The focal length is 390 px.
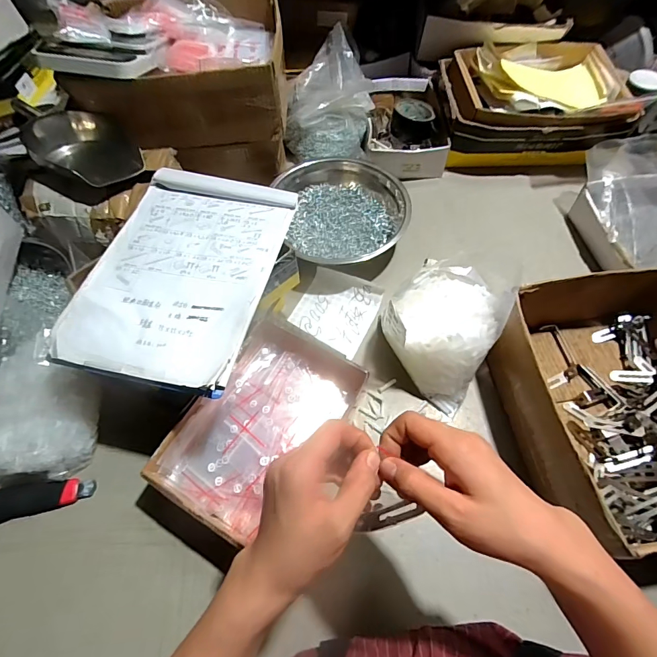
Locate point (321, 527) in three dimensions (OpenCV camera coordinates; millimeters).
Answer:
(-5, 134, 262)

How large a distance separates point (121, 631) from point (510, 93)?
3.351 feet

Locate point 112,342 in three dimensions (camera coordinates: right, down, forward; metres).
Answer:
(-0.246, 0.016, 0.443)

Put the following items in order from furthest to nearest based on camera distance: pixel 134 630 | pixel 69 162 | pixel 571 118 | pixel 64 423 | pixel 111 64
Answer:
pixel 571 118, pixel 69 162, pixel 111 64, pixel 64 423, pixel 134 630

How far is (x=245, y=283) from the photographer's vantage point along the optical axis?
0.474m

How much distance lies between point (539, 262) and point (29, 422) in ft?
2.660

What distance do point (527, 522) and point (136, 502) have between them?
0.462 m

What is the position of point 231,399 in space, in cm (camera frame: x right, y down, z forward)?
(-13.1, 9.5, 52.4)

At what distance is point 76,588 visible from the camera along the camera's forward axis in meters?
0.469

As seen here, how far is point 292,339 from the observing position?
1.792 feet

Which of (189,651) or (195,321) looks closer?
(189,651)

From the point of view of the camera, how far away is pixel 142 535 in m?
0.491

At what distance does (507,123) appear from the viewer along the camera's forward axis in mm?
712

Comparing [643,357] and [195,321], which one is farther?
[643,357]

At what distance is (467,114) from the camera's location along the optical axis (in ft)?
2.357

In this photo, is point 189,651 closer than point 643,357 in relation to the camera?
Yes

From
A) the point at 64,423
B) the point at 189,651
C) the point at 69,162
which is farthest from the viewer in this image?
the point at 69,162

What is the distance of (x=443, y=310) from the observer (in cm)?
54.4

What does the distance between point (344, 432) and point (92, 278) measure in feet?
1.270

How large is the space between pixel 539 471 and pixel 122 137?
2.562 ft

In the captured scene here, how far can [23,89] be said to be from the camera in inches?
27.55

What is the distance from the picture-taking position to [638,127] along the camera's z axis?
0.805 meters

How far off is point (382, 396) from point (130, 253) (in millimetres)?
394
